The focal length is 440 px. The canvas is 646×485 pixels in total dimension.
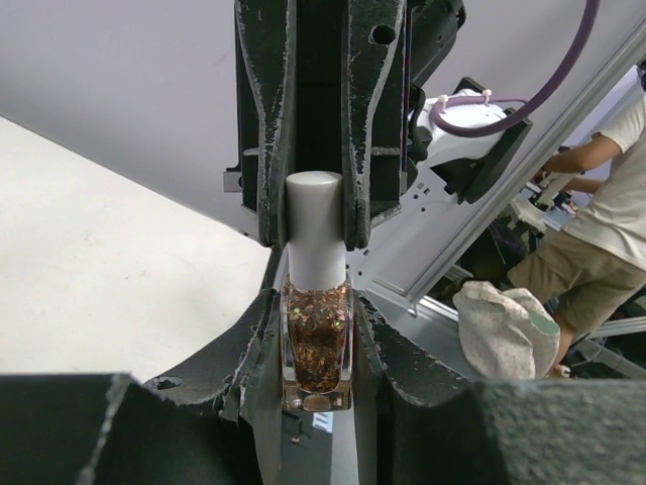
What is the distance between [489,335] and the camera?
2.800 ft

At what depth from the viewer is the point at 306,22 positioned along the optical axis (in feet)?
0.54

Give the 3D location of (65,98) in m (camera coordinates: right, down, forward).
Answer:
(-0.451, -0.251, 0.763)

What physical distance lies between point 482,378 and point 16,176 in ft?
2.87

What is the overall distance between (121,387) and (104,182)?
78.5cm

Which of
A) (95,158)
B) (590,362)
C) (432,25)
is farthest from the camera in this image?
(590,362)

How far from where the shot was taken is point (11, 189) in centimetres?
61.6

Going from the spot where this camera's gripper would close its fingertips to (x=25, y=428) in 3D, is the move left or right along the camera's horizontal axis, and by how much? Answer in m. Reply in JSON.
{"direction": "left", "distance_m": 0.020}

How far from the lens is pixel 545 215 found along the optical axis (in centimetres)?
217.7

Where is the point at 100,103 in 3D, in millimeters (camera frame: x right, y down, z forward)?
(-389, -242, 764)

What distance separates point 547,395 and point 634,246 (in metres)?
2.02

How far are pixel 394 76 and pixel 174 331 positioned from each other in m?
0.49

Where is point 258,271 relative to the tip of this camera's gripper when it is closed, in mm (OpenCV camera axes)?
(-109, 30, 608)

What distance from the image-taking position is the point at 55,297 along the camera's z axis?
52.2 centimetres

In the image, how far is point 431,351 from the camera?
841mm

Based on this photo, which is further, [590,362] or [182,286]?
[590,362]

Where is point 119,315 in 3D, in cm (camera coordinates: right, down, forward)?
(-25.6, 9.2, 55.0)

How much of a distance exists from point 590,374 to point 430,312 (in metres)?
3.03

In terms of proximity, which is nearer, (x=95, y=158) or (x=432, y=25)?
(x=432, y=25)

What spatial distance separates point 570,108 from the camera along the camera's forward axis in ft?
2.29

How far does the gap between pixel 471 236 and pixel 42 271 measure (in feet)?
2.29

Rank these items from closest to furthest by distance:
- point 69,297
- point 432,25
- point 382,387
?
1. point 382,387
2. point 432,25
3. point 69,297

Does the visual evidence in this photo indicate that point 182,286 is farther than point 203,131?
No

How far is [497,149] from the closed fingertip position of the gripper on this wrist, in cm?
43.4

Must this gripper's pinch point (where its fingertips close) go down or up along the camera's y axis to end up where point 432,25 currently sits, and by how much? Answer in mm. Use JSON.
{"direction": "up", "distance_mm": 151}

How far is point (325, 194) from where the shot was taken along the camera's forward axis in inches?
4.61

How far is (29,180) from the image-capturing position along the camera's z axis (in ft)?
2.11
